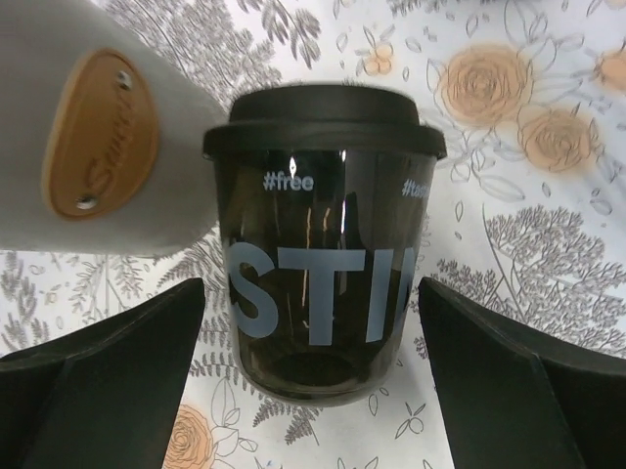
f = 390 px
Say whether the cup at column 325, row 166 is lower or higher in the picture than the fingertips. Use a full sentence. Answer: The cup at column 325, row 166 is higher in the picture.
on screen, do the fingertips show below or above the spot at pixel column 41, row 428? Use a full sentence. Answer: The fingertips appear above the spot at pixel column 41, row 428 in the photo.
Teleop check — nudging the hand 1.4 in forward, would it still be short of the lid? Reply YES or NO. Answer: NO
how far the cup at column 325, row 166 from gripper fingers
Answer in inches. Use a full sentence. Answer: Distance from the claw tips to the cup is estimated at 2.4 in.
